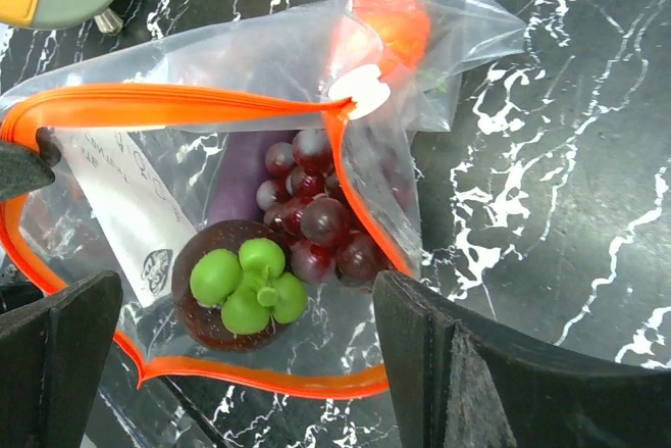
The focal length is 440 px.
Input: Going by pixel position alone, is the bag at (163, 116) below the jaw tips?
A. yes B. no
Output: B
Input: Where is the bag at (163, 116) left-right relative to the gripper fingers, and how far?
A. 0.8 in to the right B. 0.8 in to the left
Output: B
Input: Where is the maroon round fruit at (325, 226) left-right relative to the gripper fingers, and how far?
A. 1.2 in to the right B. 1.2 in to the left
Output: A
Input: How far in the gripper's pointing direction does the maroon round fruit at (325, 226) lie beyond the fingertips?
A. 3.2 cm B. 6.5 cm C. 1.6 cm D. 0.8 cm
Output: A
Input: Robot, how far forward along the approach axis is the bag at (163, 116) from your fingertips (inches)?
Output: 0.5 in
